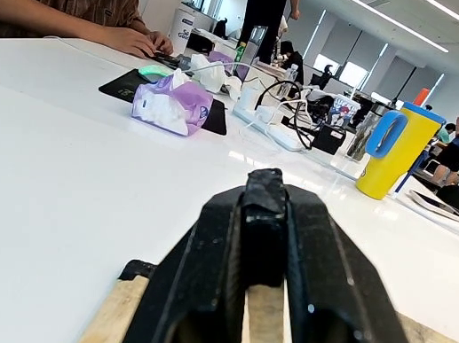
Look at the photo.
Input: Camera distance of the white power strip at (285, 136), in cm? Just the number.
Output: 65.5
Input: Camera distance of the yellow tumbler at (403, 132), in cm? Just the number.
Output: 53.8
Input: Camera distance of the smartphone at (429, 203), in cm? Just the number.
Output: 71.2
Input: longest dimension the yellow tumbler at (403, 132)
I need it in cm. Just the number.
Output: 20.4
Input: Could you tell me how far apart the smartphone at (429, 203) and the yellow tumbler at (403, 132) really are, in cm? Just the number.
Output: 28.6
